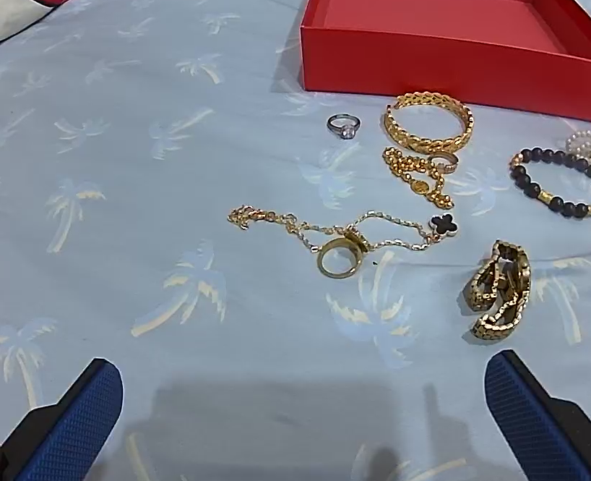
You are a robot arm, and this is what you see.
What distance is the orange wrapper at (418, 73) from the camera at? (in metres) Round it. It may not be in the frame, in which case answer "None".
None
